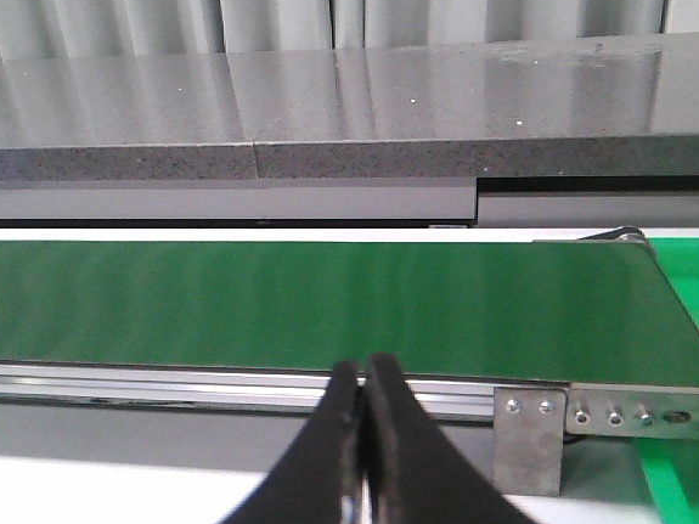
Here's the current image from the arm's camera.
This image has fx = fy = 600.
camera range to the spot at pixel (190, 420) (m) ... 0.388
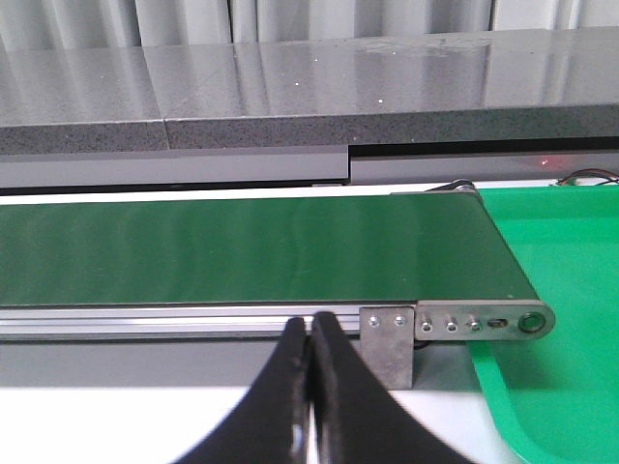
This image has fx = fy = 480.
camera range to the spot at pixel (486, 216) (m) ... 0.383
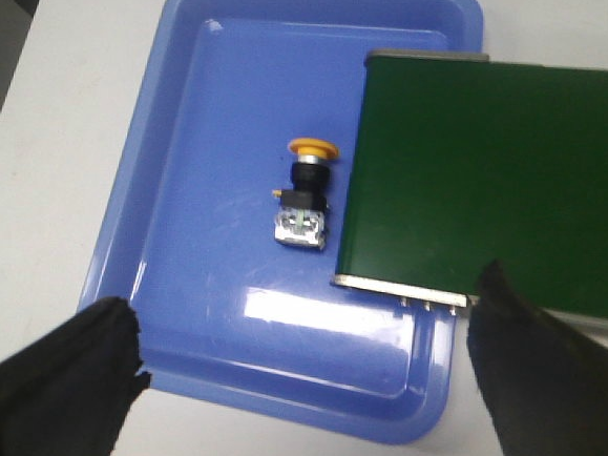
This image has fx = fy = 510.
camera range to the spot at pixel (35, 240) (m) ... 0.427
